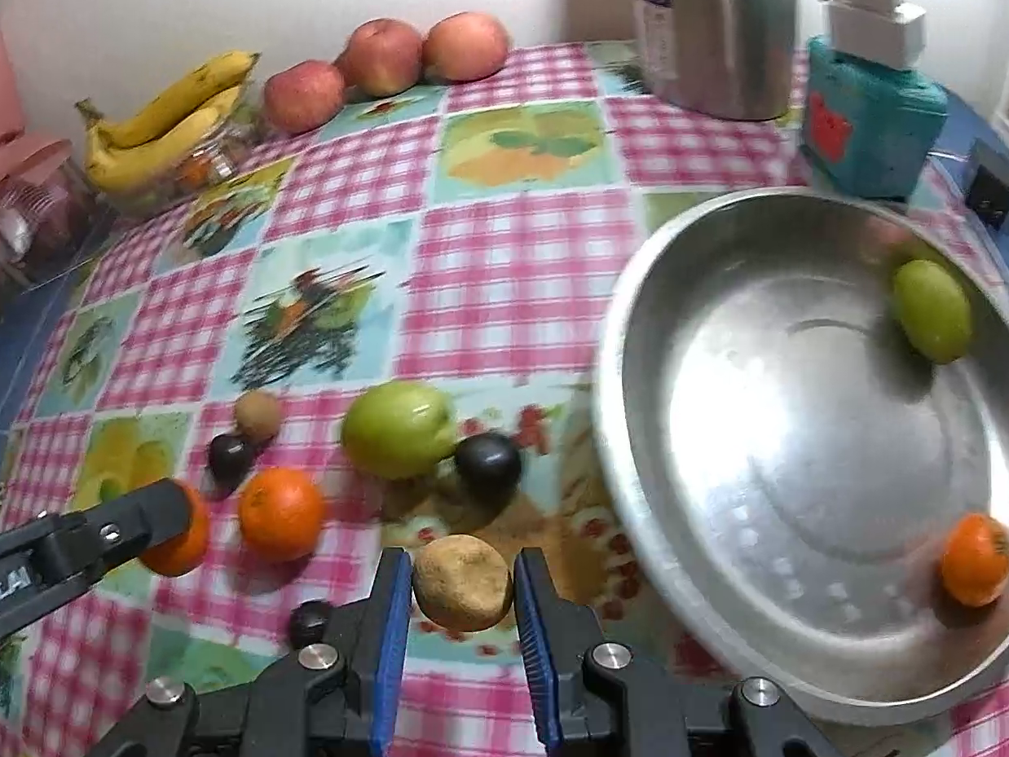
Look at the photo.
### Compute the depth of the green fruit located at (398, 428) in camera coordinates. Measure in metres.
0.180 m

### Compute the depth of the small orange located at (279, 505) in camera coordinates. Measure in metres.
0.182 m

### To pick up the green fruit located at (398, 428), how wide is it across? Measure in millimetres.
44 mm

